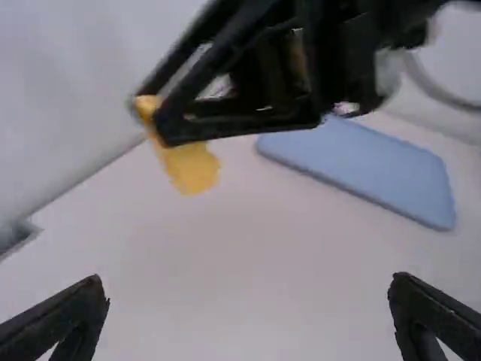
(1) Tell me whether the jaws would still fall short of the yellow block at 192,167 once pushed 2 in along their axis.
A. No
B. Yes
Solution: B
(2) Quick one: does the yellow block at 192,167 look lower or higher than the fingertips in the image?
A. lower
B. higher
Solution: B
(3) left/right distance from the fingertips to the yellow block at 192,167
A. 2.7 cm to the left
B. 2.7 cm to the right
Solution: A
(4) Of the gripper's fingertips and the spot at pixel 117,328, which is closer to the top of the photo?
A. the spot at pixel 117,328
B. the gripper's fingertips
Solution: B
